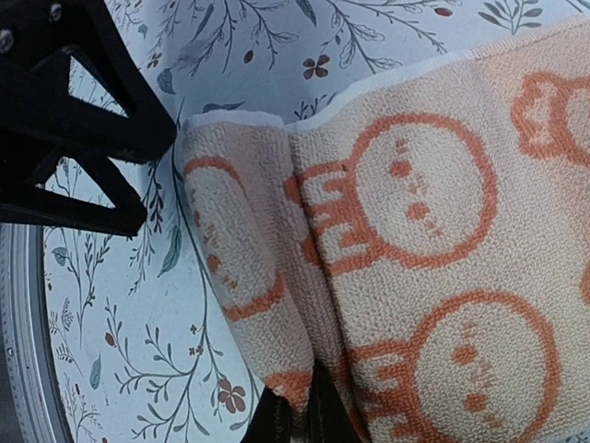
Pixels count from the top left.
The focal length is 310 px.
Q1. I'd like the distance from the camera to point column 324, row 179.
A1. 10.1 centimetres

Q2. Are the camera and point column 311, row 334 separated by more than 4.2 centimetres?
A2. Yes

Q3. In three-dimensional space, how far apart are point column 311, row 334 and point column 335, row 17?
A3. 13.9 centimetres

Q4. depth of point column 308, row 331
A4. 8.7 centimetres

Q5. Depth of point column 397, row 72 from the viewer?
A5. 9.9 centimetres

Q6. Estimate how far point column 308, row 331 lies from point column 324, row 179 in the physical scene.
A6. 4.8 centimetres

Q7. Quick sanity check: point column 335, row 17 more than 20 centimetres out from the camera?
A7. No

Q8. Distance of point column 541, row 281 from the lens?
A8. 7.0 centimetres

